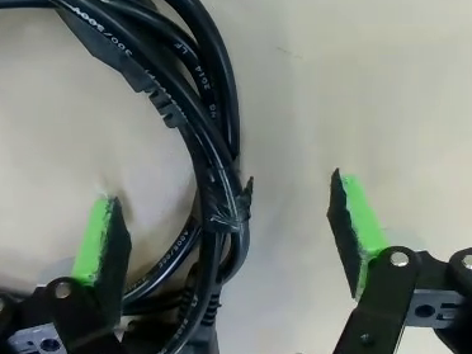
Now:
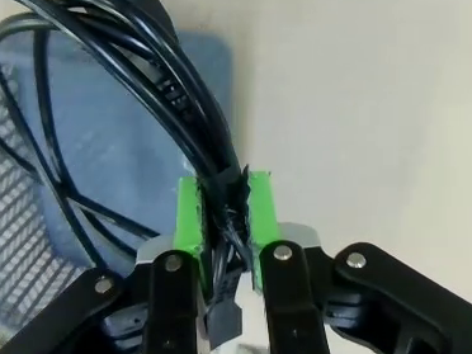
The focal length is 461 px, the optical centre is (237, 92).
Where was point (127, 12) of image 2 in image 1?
moved
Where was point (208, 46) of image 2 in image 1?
out of view
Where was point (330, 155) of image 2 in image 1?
out of view
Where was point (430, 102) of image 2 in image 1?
out of view
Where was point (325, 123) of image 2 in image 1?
out of view
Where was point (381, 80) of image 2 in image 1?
out of view
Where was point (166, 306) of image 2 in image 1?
on the gripper
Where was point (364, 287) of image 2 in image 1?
on the gripper
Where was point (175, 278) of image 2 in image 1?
on the gripper
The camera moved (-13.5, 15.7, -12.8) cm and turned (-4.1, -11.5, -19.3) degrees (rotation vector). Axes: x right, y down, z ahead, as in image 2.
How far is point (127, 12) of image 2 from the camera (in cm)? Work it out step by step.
Match in image 1: it moved, so can't triangulate
Estimated depth ≈ 12.6 cm
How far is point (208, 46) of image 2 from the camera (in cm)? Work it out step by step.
Match in image 1: out of view, so can't triangulate
Estimated depth ≈ 35.7 cm
